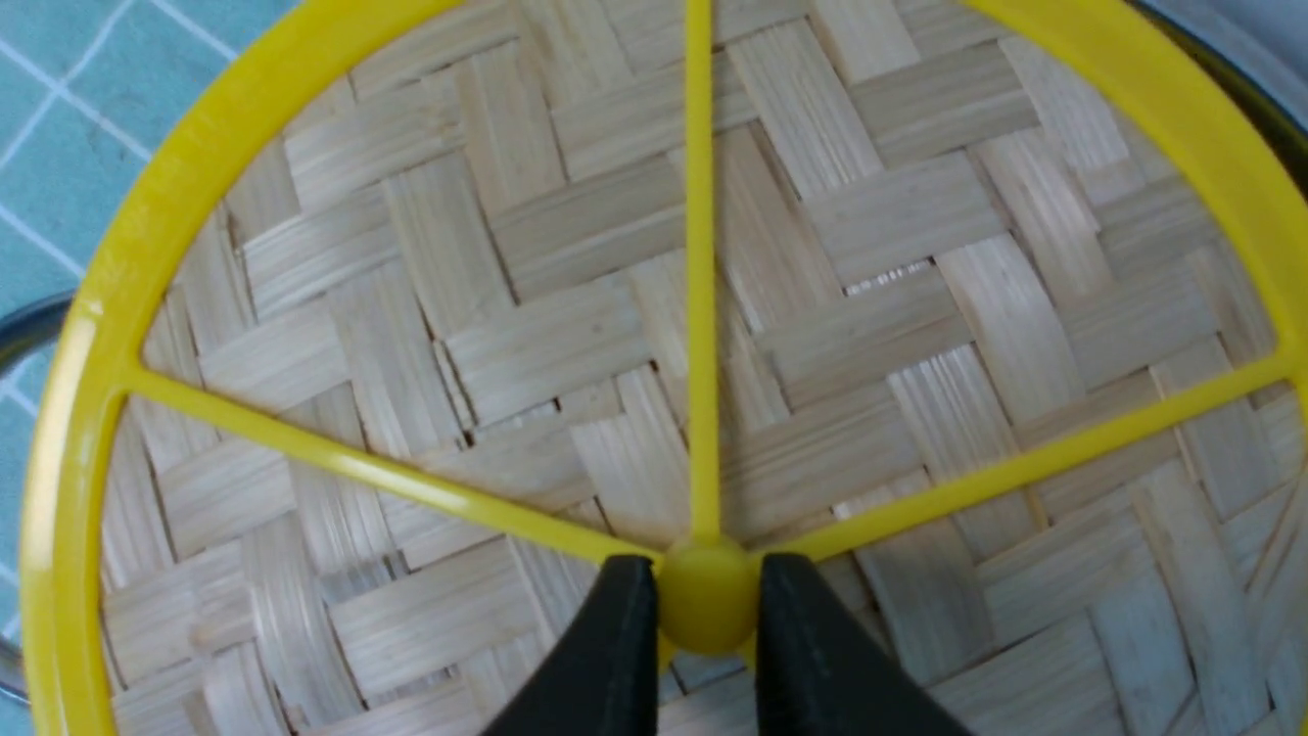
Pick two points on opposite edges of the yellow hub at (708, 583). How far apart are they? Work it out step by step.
Actual size ≈ 1.4 cm
Edges: (708, 542), (708, 654)
Size in the image = 654 - 542 = 112 px
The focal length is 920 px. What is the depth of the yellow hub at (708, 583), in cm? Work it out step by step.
Distance = focal length × actual size / size in the image = 920 × 1.4 / 112 = 11.5 cm
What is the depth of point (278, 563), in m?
0.138
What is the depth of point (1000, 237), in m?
0.135
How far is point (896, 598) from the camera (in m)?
0.126
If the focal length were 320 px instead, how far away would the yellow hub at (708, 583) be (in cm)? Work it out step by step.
Distance = focal length × actual size / size in the image = 320 × 1.4 / 112 = 4.0 cm
